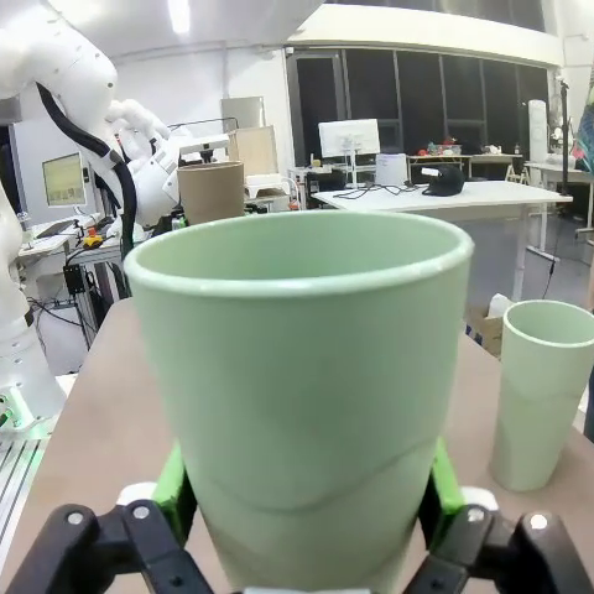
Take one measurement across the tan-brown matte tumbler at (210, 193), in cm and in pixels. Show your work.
Actual size ≈ 8.1 cm
Edges: (179, 196), (242, 190)
Size in pixels = √((242 - 179)² + (196 - 190)²) = 63 px
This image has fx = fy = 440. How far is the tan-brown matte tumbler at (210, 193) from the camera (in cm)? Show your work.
Distance from the camera = focal length × actual size / size in pixels = 440 × 8.1 / 63 = 56.6 cm
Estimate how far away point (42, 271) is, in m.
2.356
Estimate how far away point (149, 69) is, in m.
5.188
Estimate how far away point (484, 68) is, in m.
5.474
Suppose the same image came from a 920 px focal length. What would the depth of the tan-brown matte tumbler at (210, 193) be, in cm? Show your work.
Distance from the camera = focal length × actual size / size in pixels = 920 × 8.1 / 63 = 118.3 cm
